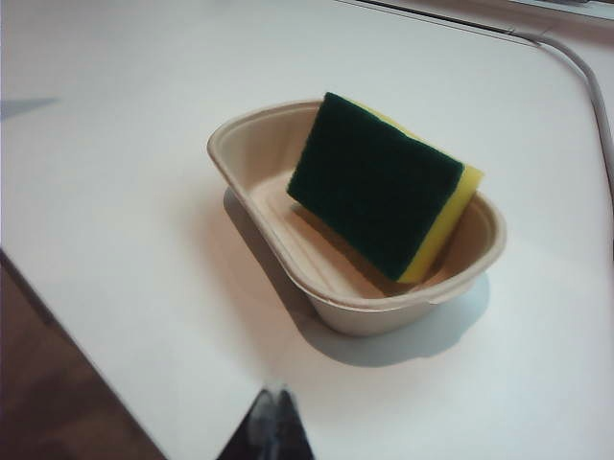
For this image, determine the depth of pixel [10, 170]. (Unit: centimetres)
approx. 34.9 centimetres
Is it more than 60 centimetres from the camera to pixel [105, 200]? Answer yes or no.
no
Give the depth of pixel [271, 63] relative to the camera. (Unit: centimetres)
approx. 49.7 centimetres
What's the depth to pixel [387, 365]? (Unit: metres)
approx. 0.212 metres
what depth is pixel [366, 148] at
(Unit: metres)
approx. 0.247 metres
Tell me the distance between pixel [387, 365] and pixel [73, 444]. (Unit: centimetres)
approx. 14.4 centimetres
